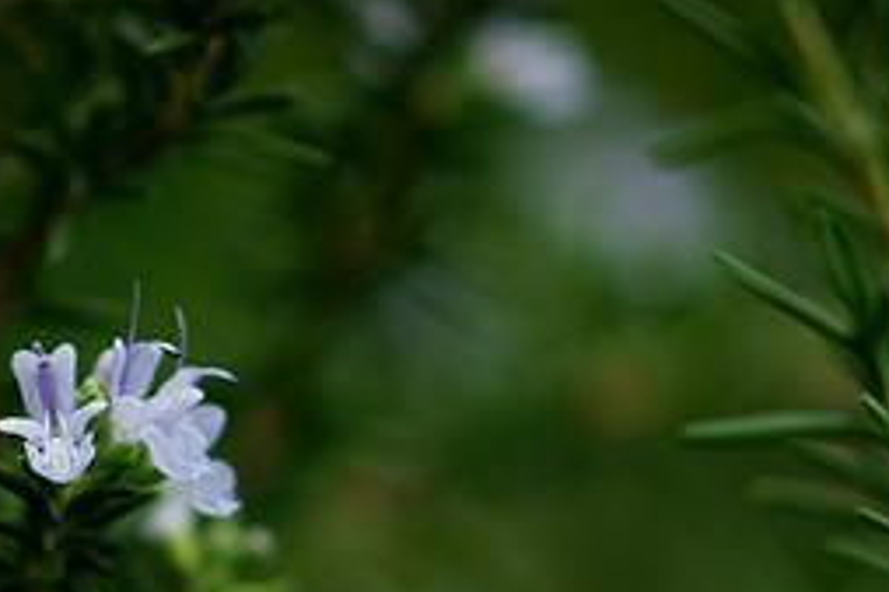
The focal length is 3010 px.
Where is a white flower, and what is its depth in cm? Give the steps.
Pixel: (169, 425)
Edge pixels: (124, 338), (222, 516)
Size in the image = √((222 − 124)² + (516 − 338)²) = 203 px
Actual size ≈ 2.1 cm
Depth = focal length × actual size ÷ size in the image = 3010 × 2.1 ÷ 203 = 31.1 cm
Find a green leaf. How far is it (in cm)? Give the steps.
Pixel: (778, 429)
Edge pixels: (680, 432), (869, 425)
Size in the image = √((869 − 680)² + (432 − 425)²) = 189 px
Actual size ≈ 2.1 cm
Depth = focal length × actual size ÷ size in the image = 3010 × 2.1 ÷ 189 = 33.4 cm
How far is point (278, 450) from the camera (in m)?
0.463
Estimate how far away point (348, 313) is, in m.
0.472
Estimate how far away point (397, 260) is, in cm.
46.4
